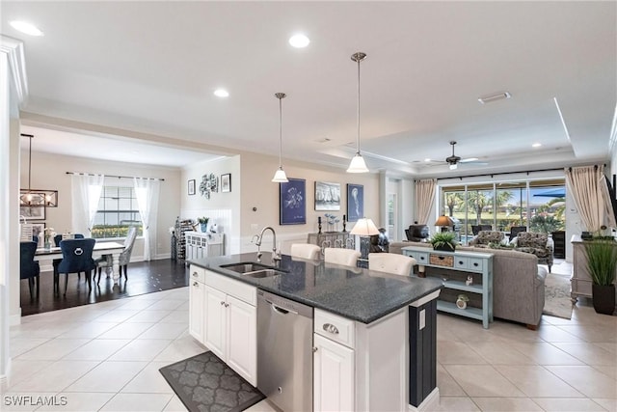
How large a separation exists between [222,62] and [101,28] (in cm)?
85

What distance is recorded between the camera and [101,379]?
2.44m

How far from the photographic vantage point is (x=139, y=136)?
4.45 metres

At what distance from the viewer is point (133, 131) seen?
4.39 m

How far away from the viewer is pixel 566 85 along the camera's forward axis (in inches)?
113

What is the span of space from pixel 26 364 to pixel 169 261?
17.2 feet

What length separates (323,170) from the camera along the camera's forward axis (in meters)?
7.23

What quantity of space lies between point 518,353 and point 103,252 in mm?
6180

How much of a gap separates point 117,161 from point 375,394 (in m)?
8.23

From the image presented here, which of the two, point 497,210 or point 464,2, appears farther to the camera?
point 497,210

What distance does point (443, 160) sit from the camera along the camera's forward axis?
7961 millimetres

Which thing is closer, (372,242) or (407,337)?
(407,337)

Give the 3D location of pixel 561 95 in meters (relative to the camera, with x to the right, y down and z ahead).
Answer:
(2.69, -1.18, 3.09)

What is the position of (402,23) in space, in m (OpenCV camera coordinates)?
(0.64, -1.24, 1.98)

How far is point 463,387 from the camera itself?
2.33 meters

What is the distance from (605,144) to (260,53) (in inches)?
246

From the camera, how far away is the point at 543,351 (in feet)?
9.52

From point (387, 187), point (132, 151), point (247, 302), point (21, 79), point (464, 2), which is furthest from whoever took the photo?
point (387, 187)

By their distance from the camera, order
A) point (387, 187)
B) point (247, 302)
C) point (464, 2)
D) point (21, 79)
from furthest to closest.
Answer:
1. point (387, 187)
2. point (21, 79)
3. point (247, 302)
4. point (464, 2)

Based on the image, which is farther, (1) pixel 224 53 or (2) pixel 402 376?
(1) pixel 224 53

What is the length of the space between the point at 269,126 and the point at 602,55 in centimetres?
363

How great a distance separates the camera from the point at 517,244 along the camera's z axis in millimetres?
6867

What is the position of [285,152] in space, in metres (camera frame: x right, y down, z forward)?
(-0.49, -1.14, 6.23)
